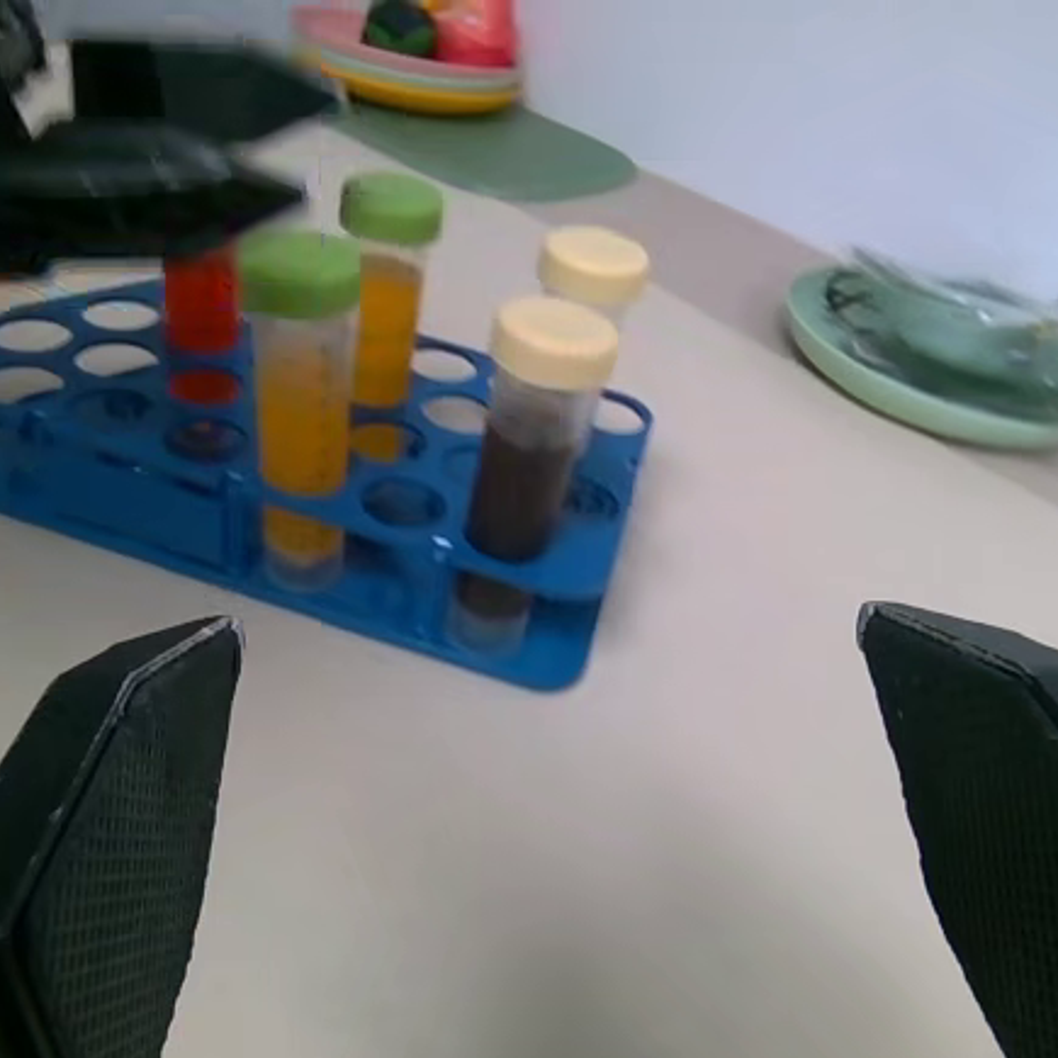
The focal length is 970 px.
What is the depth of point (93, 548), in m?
0.339
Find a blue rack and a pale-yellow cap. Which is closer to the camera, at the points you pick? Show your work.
Blue rack: pixel (113, 463), depth ≈ 31.0 cm
Pale-yellow cap: pixel (550, 341), depth ≈ 23.3 cm
Comparison: 23.3 < 31.0
Closer: pale-yellow cap
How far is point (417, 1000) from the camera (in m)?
0.234
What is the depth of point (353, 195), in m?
0.298
